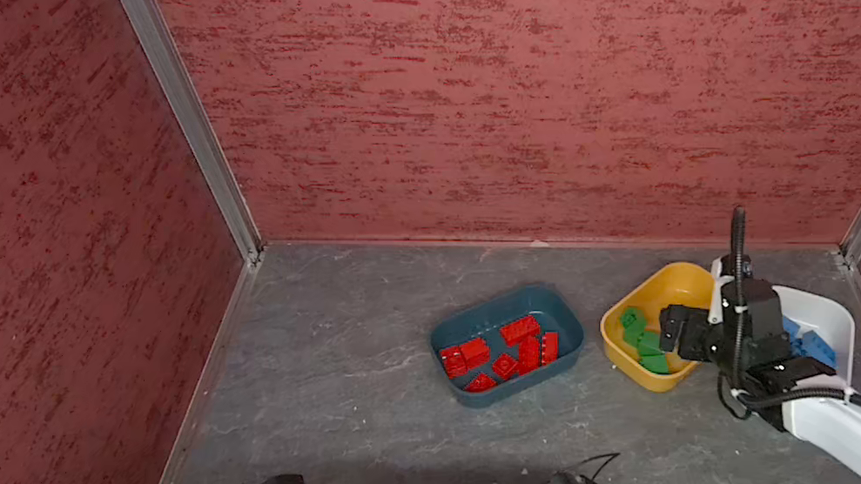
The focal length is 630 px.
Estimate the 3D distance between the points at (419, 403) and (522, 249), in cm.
38.6
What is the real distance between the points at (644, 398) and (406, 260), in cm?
52.2
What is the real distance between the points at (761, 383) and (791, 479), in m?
0.349
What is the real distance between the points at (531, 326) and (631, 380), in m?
0.194
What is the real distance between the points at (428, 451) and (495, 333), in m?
0.239
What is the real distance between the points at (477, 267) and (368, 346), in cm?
25.8
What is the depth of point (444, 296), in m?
1.165
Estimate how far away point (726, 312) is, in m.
0.727
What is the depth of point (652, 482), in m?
0.936
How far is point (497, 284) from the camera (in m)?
1.184
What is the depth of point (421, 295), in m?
1.165
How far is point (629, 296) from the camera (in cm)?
107.9
